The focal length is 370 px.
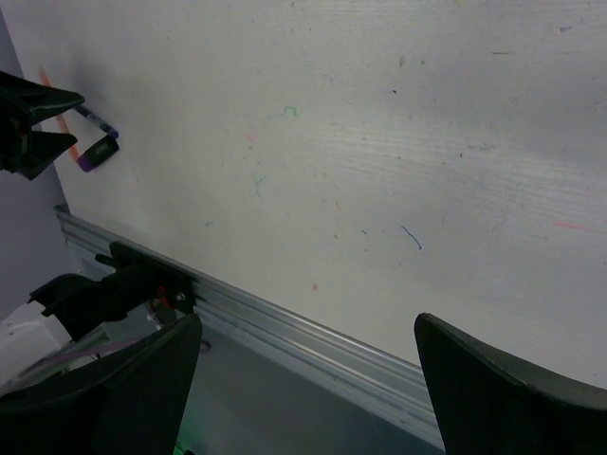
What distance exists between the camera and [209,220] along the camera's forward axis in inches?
18.15

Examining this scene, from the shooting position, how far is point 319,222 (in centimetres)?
36.0

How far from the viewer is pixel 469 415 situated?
0.100 m

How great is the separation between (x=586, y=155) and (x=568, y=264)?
0.244 feet

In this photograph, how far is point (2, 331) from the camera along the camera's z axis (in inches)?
17.01

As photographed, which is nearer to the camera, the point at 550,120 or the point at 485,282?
the point at 550,120

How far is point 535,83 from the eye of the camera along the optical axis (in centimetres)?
22.0

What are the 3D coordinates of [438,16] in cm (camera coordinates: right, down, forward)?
(8.1, -13.8, 23.5)

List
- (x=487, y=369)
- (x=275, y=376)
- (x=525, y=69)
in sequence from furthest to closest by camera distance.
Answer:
1. (x=275, y=376)
2. (x=525, y=69)
3. (x=487, y=369)

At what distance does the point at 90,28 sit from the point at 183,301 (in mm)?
372

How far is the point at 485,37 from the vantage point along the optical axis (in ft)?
0.739

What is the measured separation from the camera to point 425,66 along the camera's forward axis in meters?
0.251

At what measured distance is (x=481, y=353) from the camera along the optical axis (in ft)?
0.318

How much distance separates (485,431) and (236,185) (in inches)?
13.93

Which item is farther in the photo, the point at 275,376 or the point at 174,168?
the point at 275,376

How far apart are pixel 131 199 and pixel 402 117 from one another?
43.5cm

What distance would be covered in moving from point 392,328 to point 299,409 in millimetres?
228

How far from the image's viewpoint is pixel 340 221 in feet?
1.135

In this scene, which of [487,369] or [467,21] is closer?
[487,369]

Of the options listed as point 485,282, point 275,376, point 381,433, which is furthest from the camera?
point 275,376

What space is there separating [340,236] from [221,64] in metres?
0.198

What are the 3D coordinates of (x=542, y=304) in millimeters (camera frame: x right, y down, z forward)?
(170, 52, 270)

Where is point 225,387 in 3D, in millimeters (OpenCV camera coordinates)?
(-141, 253, 611)
